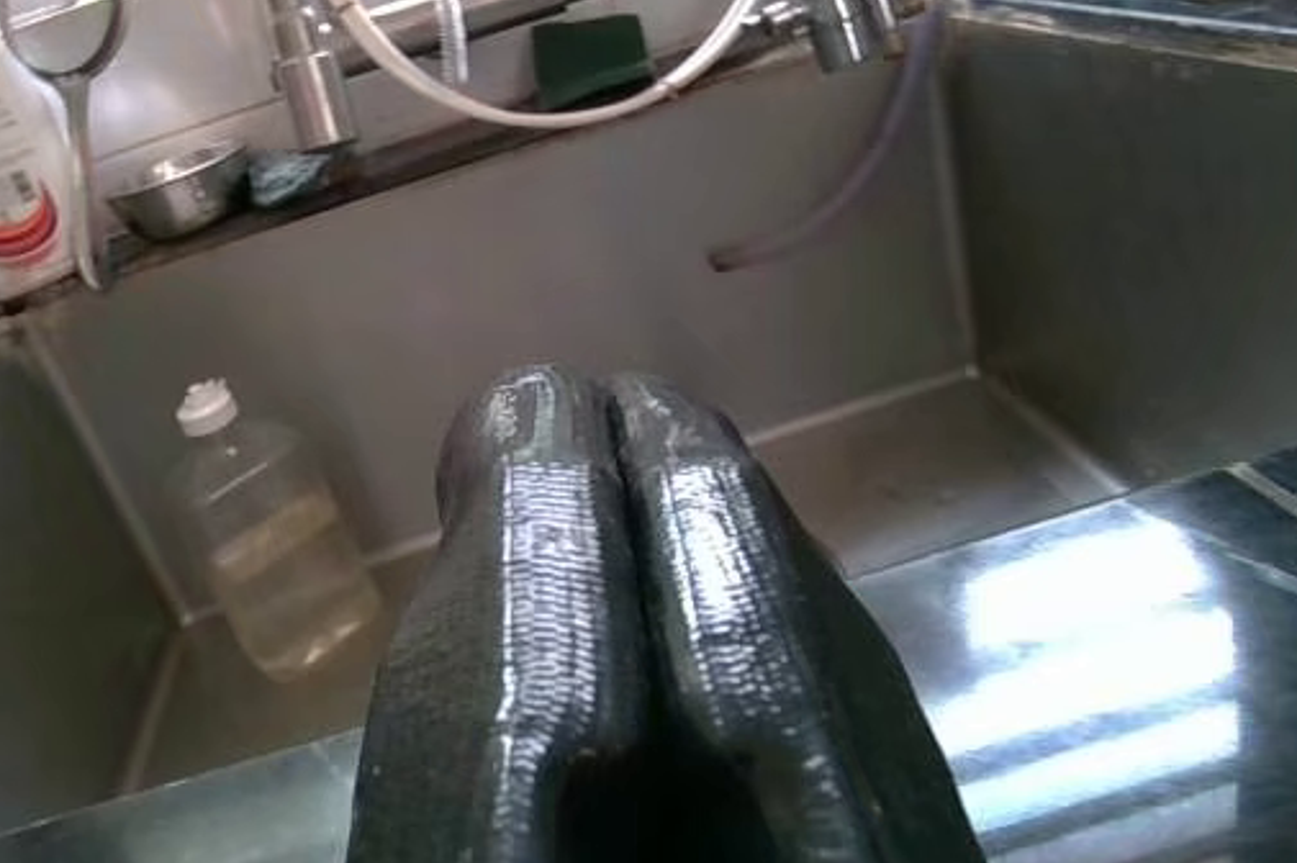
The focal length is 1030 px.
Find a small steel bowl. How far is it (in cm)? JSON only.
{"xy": [186, 193], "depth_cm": 55.7}
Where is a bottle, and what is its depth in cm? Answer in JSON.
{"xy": [260, 514], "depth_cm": 54.4}
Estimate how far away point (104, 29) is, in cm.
55.7
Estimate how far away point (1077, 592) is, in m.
0.144
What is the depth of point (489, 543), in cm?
6.7
